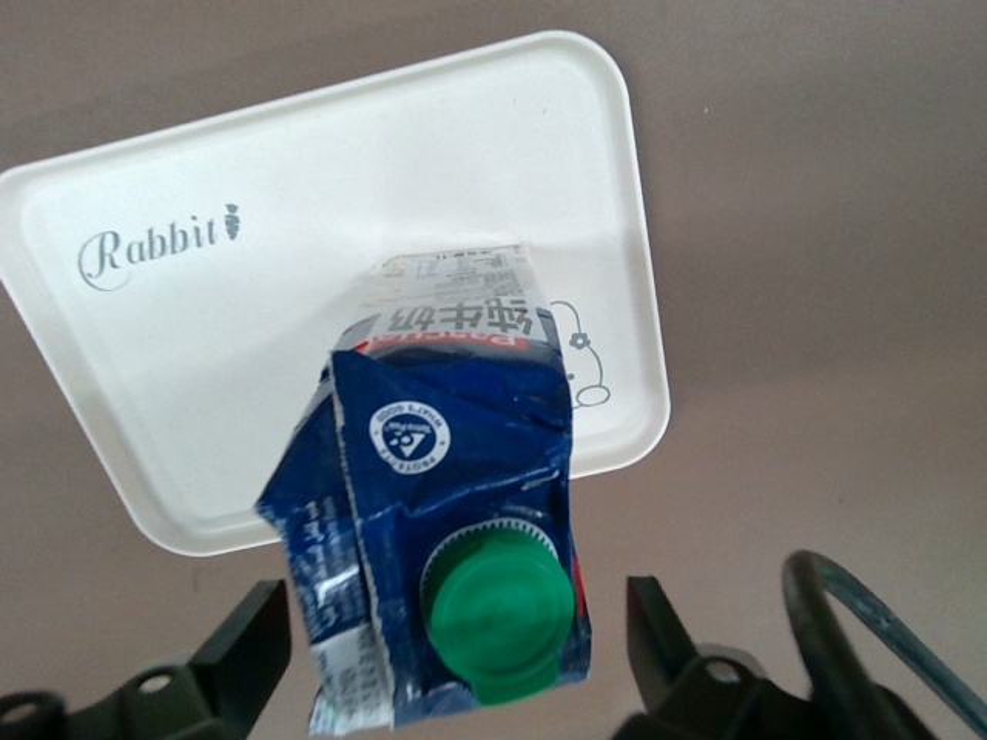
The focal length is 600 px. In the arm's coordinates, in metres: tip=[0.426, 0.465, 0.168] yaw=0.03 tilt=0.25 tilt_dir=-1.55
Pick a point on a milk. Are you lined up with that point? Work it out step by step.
Milk: at (446, 446)
Going straight down, the gripper lands at: (458, 589)
Error right in the image ≈ 0.000 m
Error up in the image ≈ 0.055 m
Image right, in the arm's axes = (cos(yaw), sin(yaw)) = (cos(0.03), sin(0.03)) = (1.000, 0.030)
Image up, in the arm's axes = (-sin(yaw), cos(yaw)) = (-0.030, 1.000)
Move = error right · image right + error up · image up = 0.000 · (1.000, 0.030) + 0.055 · (-0.030, 1.000) = (-0.002, 0.055) m
Target = tip + move = (0.426, 0.465) + (-0.002, 0.055) = (0.424, 0.520) m
Distance to move = √((-0.002)² + 0.055²) = 0.055 m
Lined up (within 0.02 m)? 0.055 ≥ 0.02, so no
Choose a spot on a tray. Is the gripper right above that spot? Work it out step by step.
Tray: at (310, 187)
Going straight down, the gripper lands at: (458, 589)
Error right in the image ≈ -0.073 m
Error up in the image ≈ 0.096 m
Image right, in the arm's axes = (cos(yaw), sin(yaw)) = (cos(0.03), sin(0.03)) = (1.000, 0.030)
Image up, in the arm's axes = (-sin(yaw), cos(yaw)) = (-0.030, 1.000)
Move = error right · image right + error up · image up = -0.073 · (1.000, 0.030) + 0.096 · (-0.030, 1.000) = (-0.076, 0.094) m
Target = tip + move = (0.426, 0.465) + (-0.076, 0.094) = (0.350, 0.559) m
Distance to move = √((-0.076)² + 0.094²) = 0.121 m
Lined up (within 0.02 m)? 0.121 ≥ 0.02, so no
